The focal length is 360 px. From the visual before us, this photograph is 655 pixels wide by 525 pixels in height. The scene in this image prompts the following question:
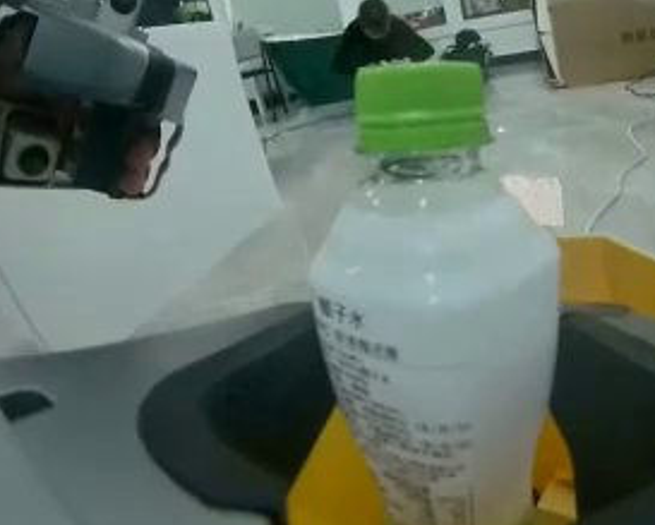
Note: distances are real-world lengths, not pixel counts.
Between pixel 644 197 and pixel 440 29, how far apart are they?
2954 millimetres

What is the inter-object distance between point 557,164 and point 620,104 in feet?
2.181

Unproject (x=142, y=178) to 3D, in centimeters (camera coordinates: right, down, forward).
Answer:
(-10.2, -3.9, 19.8)

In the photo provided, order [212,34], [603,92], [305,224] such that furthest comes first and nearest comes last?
[603,92] → [305,224] → [212,34]

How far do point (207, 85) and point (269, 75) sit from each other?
261.9cm

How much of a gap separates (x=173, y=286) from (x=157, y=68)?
0.826 metres

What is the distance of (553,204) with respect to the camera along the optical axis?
70.3 centimetres

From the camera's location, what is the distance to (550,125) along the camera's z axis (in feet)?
3.699

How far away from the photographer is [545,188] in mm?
779

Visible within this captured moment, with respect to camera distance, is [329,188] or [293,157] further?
[293,157]

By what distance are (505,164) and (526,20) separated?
244.9 cm

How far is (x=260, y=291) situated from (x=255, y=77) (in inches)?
115.99

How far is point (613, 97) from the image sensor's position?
1.170m

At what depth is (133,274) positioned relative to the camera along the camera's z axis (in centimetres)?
81.9

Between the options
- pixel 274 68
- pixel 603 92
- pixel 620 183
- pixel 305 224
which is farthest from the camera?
pixel 274 68

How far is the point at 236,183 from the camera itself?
1.017 metres

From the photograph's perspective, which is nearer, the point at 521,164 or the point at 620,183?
the point at 620,183

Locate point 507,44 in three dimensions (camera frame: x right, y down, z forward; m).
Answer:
(1.522, -1.860, 2.508)

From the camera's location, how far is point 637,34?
1.112m

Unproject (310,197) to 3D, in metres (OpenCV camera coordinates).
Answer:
(-0.057, -0.200, 1.183)

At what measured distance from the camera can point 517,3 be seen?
7.582ft

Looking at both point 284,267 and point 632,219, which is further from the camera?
point 284,267

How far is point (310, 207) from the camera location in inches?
43.73
